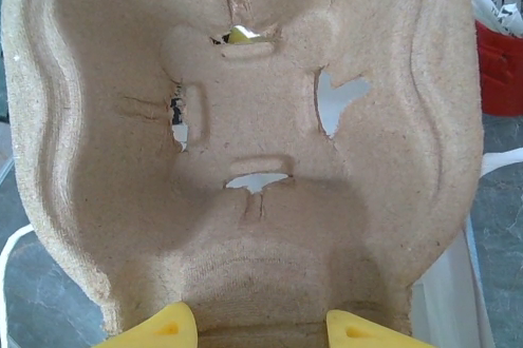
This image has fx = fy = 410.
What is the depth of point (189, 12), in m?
0.111
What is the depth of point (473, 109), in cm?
8.4
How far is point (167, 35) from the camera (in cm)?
11.5
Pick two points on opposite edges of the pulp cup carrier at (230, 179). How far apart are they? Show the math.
Real span ≈ 9.8 cm
Opposite edges: (17, 179), (478, 179)
Apparent span = 478 − 17 = 461 px
